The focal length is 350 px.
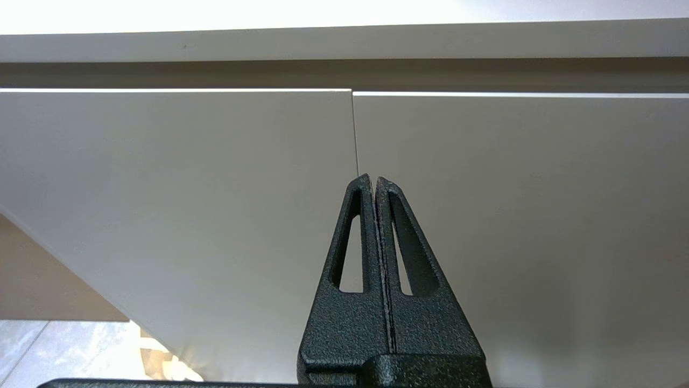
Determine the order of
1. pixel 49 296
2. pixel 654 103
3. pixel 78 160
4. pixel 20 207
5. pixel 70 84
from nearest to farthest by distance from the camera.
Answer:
pixel 654 103 < pixel 70 84 < pixel 78 160 < pixel 20 207 < pixel 49 296

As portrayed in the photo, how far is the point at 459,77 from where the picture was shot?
0.851 feet

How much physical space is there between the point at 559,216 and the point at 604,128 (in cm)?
10.0

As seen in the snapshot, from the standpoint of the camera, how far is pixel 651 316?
1.421 ft

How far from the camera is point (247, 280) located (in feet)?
1.686

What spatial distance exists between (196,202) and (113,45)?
176 mm

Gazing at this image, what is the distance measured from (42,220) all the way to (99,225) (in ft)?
0.285

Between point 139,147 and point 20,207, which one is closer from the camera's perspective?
point 139,147

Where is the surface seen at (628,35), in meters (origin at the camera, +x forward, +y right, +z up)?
(0.219, 0.179, 0.103)

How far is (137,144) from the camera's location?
13.49 inches

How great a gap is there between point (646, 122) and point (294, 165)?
283mm

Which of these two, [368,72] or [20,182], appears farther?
[20,182]

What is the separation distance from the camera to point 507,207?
33.3 centimetres

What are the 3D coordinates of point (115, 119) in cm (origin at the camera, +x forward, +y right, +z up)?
(32.2, -21.3, 7.3)

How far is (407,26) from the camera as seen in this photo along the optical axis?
233 millimetres

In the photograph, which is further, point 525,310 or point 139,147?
point 525,310

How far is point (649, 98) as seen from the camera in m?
0.243

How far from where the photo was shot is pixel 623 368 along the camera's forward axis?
0.548 meters

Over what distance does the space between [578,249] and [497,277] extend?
0.305 feet

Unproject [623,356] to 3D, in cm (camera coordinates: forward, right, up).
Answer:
(51.9, 41.6, -23.5)

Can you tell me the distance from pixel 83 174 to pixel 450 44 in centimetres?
40.1

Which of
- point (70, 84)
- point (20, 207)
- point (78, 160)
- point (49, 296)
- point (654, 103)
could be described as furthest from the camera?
point (49, 296)

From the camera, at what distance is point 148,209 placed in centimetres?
41.8
